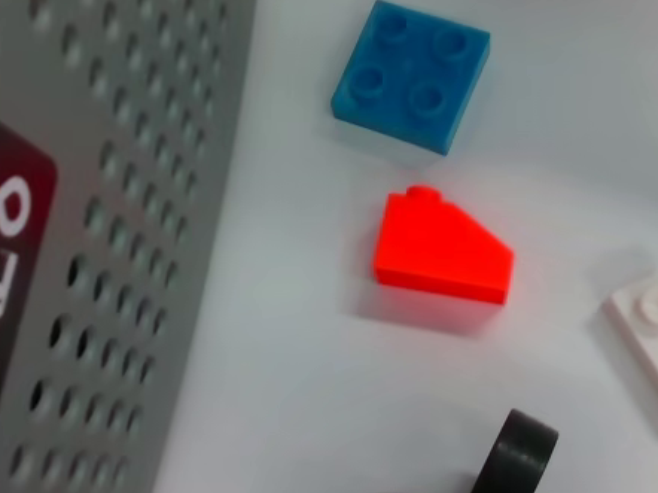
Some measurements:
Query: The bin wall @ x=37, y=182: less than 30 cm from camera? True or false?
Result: True
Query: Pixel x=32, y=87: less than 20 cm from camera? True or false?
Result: True
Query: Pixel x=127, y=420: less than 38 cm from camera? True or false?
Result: True
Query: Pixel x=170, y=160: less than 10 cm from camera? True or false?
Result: False
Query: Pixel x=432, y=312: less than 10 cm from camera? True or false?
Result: False
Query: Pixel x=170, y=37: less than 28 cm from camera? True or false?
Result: True
